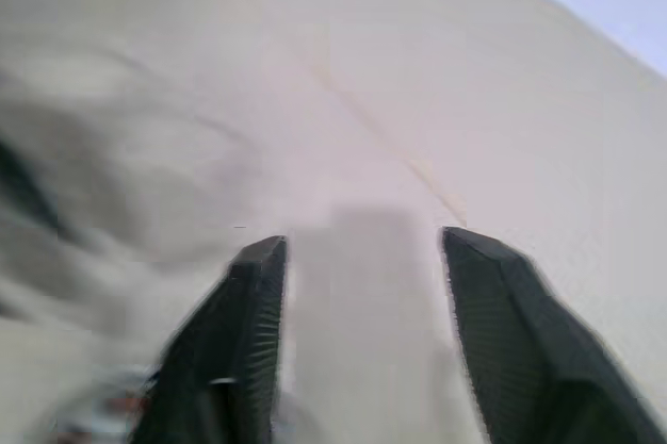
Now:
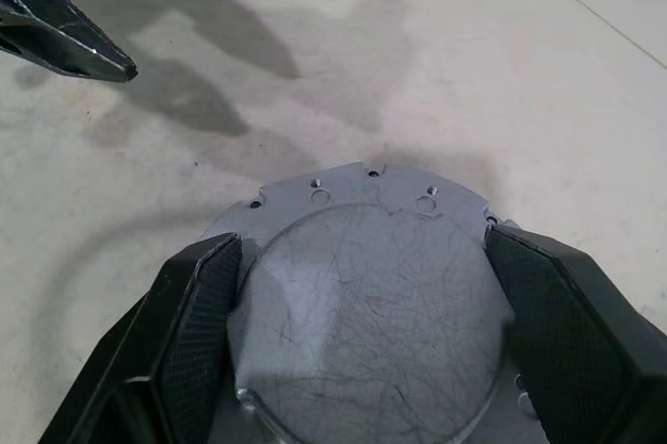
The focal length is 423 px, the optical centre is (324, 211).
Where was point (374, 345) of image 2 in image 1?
out of view
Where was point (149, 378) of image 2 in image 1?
on the gripper
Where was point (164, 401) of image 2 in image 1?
on the gripper
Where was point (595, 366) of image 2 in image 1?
on the gripper
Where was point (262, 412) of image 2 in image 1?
out of view
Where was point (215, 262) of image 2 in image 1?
on the gripper
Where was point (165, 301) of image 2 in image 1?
on the gripper
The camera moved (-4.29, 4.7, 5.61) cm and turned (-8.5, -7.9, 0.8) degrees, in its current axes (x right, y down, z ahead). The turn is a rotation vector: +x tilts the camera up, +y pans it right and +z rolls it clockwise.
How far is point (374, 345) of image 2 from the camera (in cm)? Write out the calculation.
In image 1: out of view, so can't triangulate
Depth: about 8.5 cm
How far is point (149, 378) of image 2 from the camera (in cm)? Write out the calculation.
In image 1: it moves with the camera, so can't triangulate
Depth: about 5.8 cm
